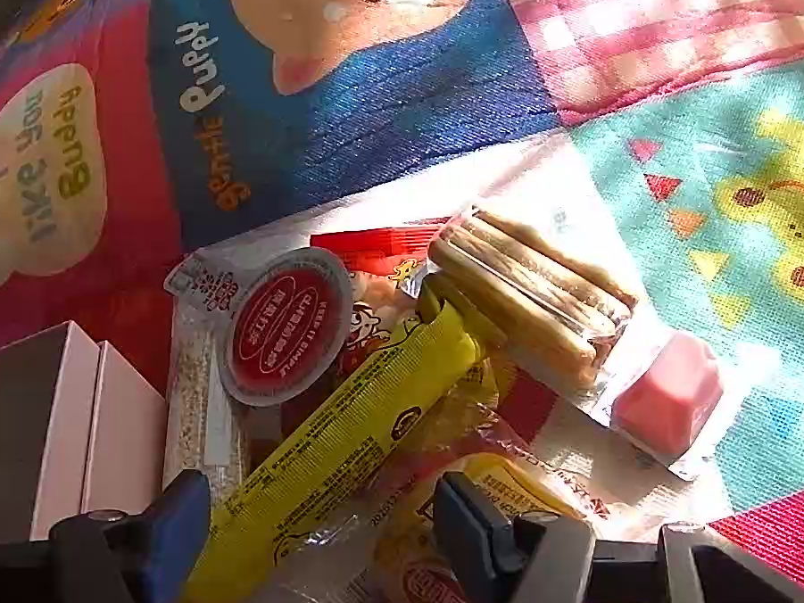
**Question:** Check whether the round red-lidded cup at (282, 333) measures more than 3.7in from side to side.
**Answer:** No.

**Question:** Which one's nearer, the round red-lidded cup at (282, 333) or the pink wrapped sweet at (668, 395)?
**Answer:** The pink wrapped sweet.

**Question:** Range to the long yellow packet at (343, 449)?
**Answer:** 7.7in.

